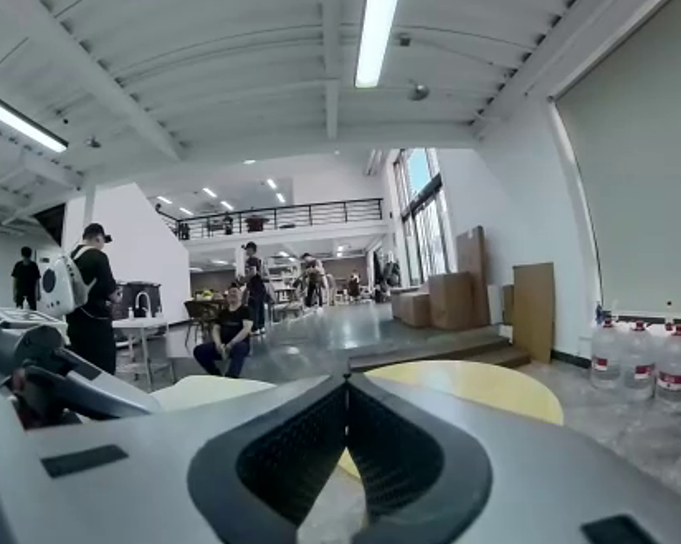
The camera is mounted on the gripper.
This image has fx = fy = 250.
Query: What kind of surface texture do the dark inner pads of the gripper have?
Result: A fine, dotted or bumpy texture
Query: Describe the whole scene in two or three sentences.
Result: A gripper's two jaws fill the foreground of a spacious white indoor hall with a raised balcony and tall windows. Several people in dark clothes stand or sit on the left and in the background. Cardboard boxes and large clear water bottles are on the right.
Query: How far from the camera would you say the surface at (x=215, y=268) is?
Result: 535 cm
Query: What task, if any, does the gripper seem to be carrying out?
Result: No clear task is under way, as the gripper isn't visibly holding anything.
